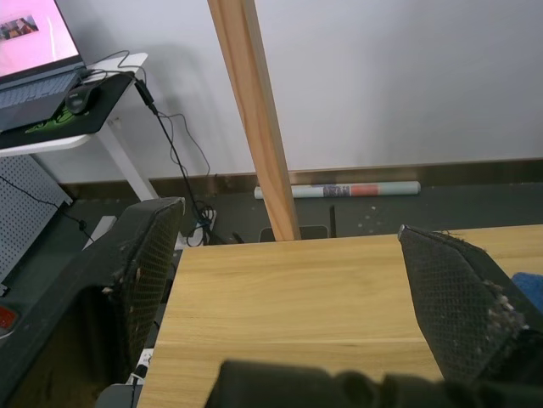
Of the two, point (44, 145) and point (274, 217), the one nearest the camera is point (274, 217).
Seen from the camera, of point (134, 212) and point (221, 333) the further one is point (221, 333).
From the viewpoint of this photo, point (248, 348) is 30.6 cm away.
From the viewpoint, point (50, 30) is farther than point (145, 267) by approximately 74.3 cm.
